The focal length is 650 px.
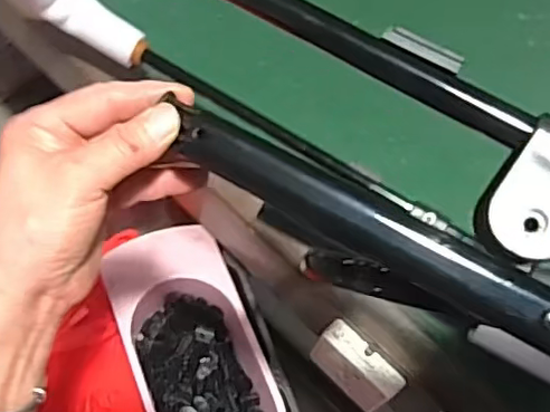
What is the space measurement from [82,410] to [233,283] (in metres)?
0.235

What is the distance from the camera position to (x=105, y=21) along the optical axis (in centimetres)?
70.2

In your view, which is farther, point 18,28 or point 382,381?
point 18,28

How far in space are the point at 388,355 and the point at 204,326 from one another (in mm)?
238

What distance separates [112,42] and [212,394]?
423 millimetres

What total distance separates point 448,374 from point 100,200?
460 millimetres

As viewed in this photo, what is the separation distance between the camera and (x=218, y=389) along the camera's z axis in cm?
77.6

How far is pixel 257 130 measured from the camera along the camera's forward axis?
68.3 centimetres

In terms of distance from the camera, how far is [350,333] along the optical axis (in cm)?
67.5

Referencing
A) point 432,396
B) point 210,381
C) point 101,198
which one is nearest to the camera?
point 101,198

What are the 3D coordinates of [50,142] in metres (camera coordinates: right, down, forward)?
(-0.107, -0.030, 0.297)

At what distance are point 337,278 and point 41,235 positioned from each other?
15.9 cm

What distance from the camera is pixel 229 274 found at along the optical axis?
77.8cm

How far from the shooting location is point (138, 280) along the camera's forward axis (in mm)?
767

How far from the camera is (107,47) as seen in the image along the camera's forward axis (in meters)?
0.701

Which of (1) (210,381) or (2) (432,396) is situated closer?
(2) (432,396)

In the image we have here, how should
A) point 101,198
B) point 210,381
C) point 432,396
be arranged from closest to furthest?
point 101,198
point 432,396
point 210,381

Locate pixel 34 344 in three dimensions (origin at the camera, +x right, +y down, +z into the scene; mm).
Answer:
(-118, 68, 302)

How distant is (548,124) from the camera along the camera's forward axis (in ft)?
0.955

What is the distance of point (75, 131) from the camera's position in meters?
0.305

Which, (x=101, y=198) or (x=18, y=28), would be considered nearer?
(x=101, y=198)

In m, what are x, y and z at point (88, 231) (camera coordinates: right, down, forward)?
(-0.086, 0.012, 0.290)

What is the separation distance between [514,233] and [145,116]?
16.2cm
